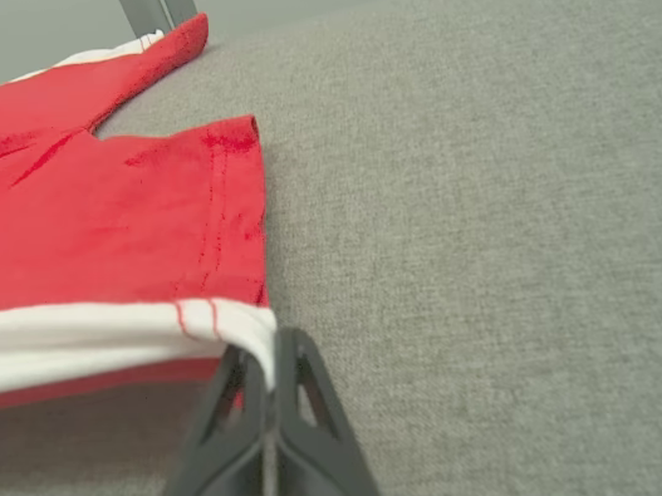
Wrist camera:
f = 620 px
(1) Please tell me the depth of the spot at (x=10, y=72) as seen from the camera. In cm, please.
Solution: Roughly 68.8cm
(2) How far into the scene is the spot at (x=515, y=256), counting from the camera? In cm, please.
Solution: Roughly 16.9cm
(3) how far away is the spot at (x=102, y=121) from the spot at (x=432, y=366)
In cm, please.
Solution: Roughly 20.6cm
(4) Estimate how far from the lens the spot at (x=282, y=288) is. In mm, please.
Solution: Roughly 176mm
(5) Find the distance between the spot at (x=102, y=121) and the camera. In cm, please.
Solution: Roughly 28.2cm
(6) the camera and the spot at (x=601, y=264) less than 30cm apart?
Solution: Yes
